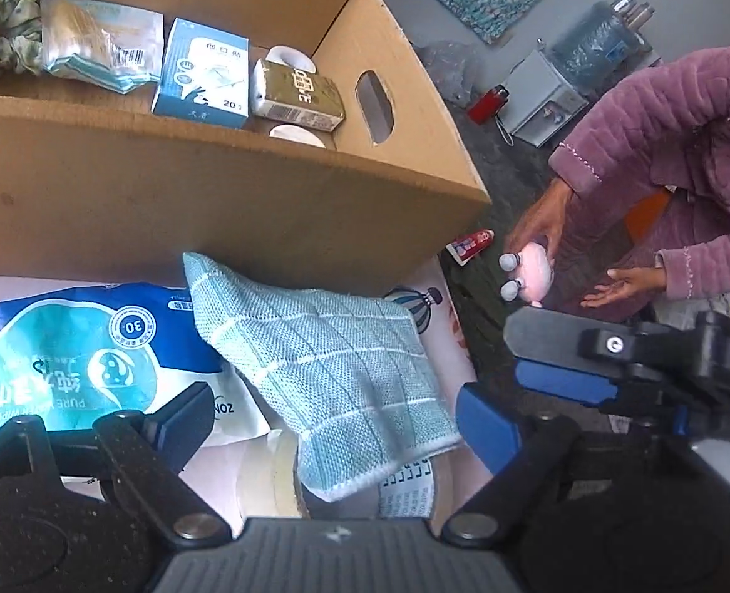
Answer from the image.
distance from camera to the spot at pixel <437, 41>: 169.8 centimeters
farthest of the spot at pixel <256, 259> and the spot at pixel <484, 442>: the spot at pixel <256, 259>
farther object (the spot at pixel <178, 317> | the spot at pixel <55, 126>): the spot at pixel <178, 317>
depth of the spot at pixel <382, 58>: 35.1 centimeters
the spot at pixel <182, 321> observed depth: 20.1 centimeters
